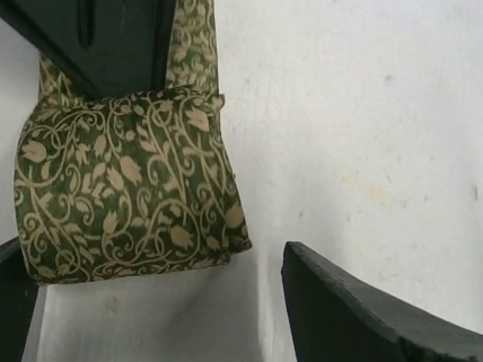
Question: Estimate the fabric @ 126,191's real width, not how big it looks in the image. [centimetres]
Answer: About 5.5 cm, judging by the image.

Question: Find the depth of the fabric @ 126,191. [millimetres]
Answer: Its depth is about 122 mm.

